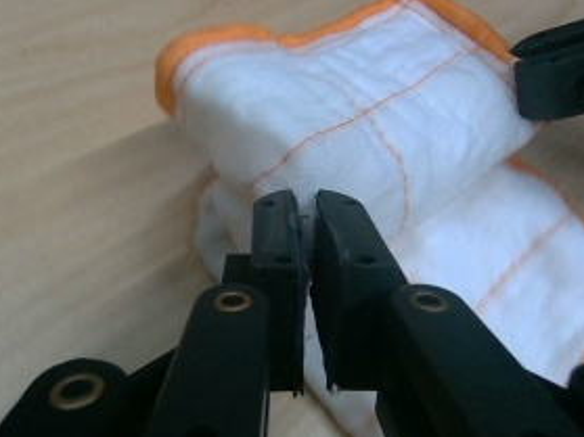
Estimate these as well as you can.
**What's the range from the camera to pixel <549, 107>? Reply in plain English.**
Close to 167 millimeters.

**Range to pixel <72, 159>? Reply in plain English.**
I'd estimate 155 millimeters.

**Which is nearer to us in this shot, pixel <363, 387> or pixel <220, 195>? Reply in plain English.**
The closer one is pixel <363, 387>.

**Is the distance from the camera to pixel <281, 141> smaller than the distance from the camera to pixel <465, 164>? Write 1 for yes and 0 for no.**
1

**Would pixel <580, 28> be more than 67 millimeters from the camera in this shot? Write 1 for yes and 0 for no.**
1

